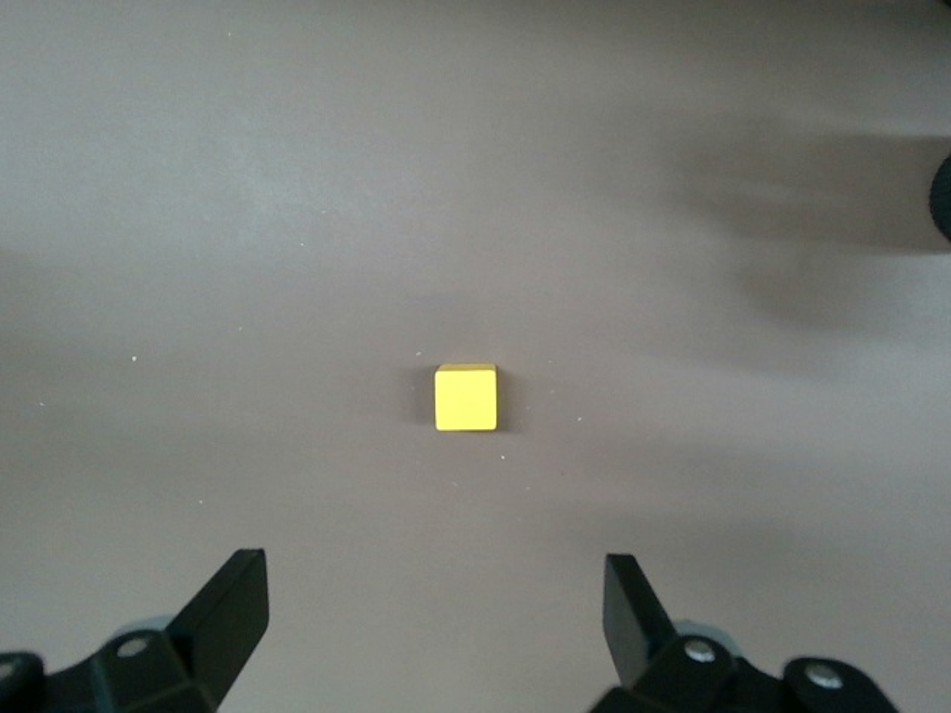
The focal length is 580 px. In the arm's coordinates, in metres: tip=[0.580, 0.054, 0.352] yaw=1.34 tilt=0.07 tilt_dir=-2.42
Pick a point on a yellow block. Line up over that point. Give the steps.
Yellow block: pixel (467, 407)
Where the gripper would land: (482, 401)
Error right in the image: about -0.013 m
Error up in the image: about -0.005 m
Image right, in the arm's axes = (cos(yaw), sin(yaw)) = (cos(1.34), sin(1.34)) = (0.229, 0.973)
Image up, in the arm's axes = (-sin(yaw), cos(yaw)) = (-0.973, 0.229)
Move = error right * image right + error up * image up = -0.013 * (0.229, 0.973) + (-0.005) * (-0.973, 0.229) = (0.002, -0.014) m
New position = tip + move = (0.580, 0.054) + (0.002, -0.014) = (0.582, 0.040) m
Distance to move = sqrt(0.002^2 + (-0.014)^2) = 0.014 m
Lined up before moving (within 0.02 m)? 0.014 < 0.02, so yes
